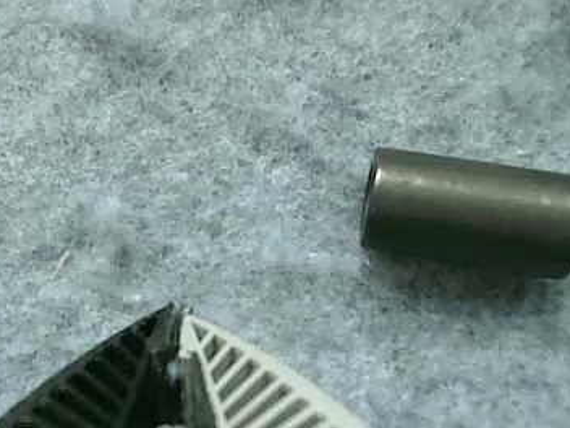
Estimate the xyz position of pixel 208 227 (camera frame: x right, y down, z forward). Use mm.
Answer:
(-15, 3, 139)

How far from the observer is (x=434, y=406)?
134mm

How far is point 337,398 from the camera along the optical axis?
13.6cm

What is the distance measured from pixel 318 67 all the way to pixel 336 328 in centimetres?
5.0

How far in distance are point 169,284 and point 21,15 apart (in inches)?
2.49

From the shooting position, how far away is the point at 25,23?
0.478 feet

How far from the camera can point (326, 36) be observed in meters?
0.142

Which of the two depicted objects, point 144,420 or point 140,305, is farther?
point 140,305

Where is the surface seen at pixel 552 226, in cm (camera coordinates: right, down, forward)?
(4.2, 0.2, 12.2)

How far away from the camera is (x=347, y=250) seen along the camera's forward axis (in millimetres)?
138

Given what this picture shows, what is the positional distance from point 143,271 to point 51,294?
1.9cm

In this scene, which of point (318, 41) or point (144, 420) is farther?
point (318, 41)

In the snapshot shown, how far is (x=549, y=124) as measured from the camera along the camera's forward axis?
0.454ft

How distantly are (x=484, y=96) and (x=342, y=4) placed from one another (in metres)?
0.032

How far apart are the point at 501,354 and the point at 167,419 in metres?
0.060

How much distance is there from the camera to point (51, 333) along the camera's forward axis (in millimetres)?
139

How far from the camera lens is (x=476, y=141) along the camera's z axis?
139 mm

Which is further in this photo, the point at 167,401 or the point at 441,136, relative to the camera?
the point at 441,136

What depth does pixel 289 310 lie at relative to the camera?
13.7cm

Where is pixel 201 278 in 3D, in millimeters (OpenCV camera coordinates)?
(-16, 12, 139)

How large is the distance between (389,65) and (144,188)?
52 mm
